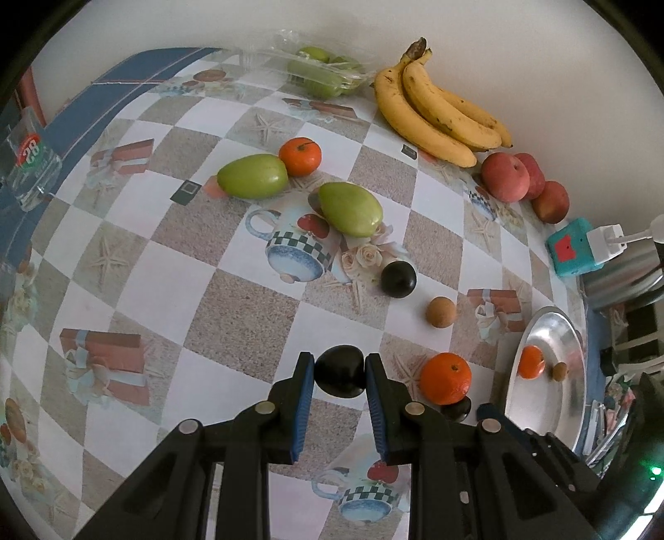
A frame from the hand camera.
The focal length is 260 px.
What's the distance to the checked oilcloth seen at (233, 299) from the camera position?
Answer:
Roughly 170 millimetres.
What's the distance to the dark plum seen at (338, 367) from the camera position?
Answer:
Roughly 118 millimetres.
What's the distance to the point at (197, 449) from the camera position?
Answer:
Roughly 56 millimetres.
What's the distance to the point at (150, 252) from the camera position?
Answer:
Roughly 160 millimetres.
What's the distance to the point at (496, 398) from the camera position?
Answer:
Roughly 207 millimetres.
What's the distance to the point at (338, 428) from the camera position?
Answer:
Roughly 163 millimetres.
